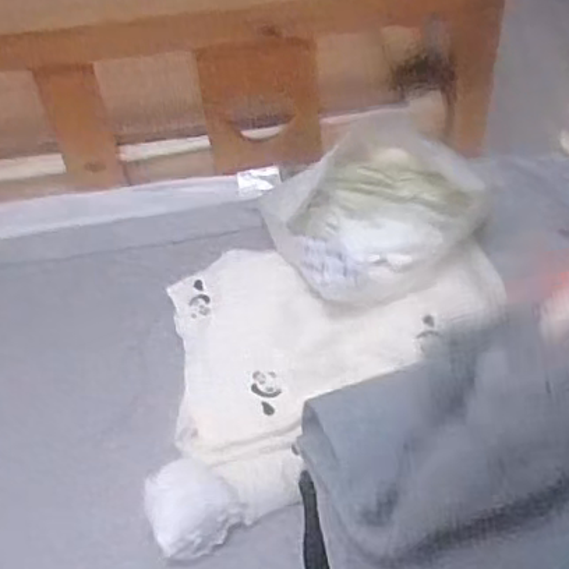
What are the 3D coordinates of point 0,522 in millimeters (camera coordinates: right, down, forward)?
(-257, 214, 762)

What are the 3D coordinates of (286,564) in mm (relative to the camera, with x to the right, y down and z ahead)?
(2, 239, 728)

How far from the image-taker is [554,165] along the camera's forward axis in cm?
99.2

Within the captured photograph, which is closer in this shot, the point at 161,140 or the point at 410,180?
the point at 410,180

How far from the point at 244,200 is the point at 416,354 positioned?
307 millimetres

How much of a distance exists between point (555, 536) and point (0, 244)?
0.70 metres

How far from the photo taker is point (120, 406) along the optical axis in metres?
0.85

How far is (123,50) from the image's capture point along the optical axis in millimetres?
881

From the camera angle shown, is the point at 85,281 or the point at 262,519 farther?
the point at 85,281

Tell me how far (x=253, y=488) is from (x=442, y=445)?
0.35 metres

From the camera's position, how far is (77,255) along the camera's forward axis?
0.95 m

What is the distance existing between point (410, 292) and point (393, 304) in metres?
0.02

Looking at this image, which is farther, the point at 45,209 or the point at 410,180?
the point at 45,209

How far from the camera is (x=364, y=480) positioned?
50.2 cm

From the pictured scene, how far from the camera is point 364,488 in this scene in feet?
1.65

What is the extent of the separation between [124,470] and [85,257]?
10.53 inches

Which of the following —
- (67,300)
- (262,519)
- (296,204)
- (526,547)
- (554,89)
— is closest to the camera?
(526,547)

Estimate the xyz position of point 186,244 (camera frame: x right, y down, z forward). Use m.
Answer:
(-0.115, -0.047, 0.967)

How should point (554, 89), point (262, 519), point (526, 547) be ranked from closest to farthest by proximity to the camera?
1. point (526, 547)
2. point (262, 519)
3. point (554, 89)

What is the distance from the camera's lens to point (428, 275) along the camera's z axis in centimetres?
84.7

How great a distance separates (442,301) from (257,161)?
33.7cm

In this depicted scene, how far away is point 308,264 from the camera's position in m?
0.81

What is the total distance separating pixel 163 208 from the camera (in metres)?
0.99
